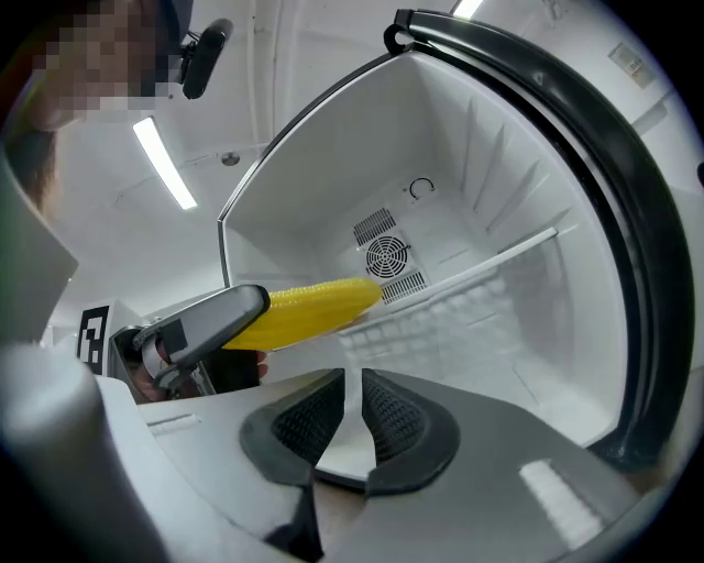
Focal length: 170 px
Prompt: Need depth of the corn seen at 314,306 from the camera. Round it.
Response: approx. 14 centimeters

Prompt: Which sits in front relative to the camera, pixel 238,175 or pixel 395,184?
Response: pixel 395,184

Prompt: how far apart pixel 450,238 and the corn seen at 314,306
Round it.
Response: approx. 26 centimeters

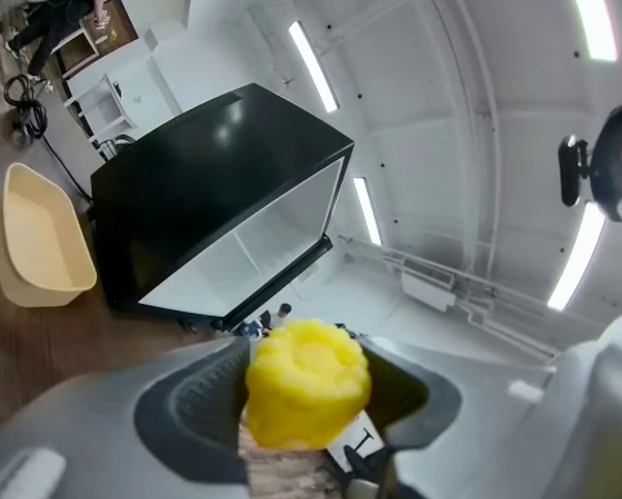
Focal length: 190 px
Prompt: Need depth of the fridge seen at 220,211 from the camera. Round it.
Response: approx. 26 centimeters

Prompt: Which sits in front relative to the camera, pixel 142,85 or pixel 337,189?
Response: pixel 337,189

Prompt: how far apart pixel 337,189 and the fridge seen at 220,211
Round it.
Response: approx. 28 centimeters

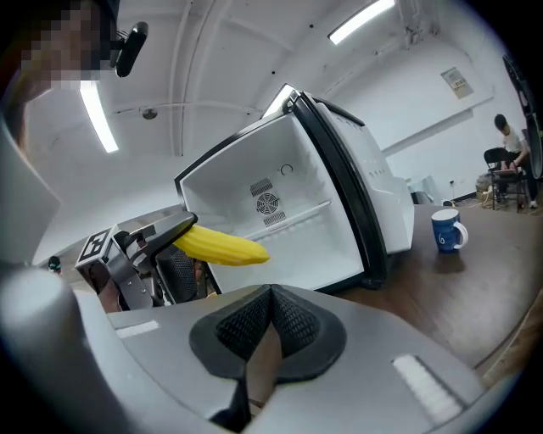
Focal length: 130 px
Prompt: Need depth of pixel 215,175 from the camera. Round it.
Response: approx. 40 centimeters

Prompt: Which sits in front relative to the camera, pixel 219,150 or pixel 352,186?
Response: pixel 352,186

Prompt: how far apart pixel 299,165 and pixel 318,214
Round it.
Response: approx. 20 centimeters

